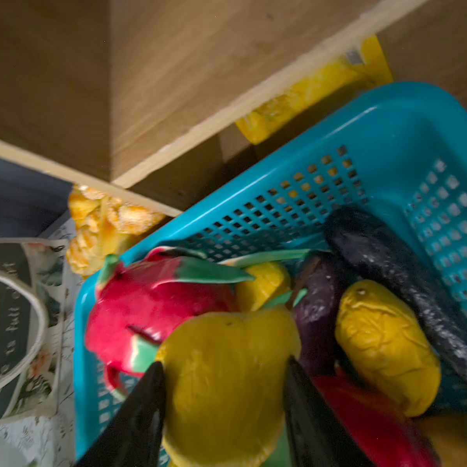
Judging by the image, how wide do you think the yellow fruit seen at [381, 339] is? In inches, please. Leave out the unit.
1.8
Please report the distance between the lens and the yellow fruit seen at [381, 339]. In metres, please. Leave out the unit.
0.156
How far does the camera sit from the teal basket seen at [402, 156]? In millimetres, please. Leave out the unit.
168
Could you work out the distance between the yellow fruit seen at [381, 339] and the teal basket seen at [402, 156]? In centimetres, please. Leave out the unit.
10.8
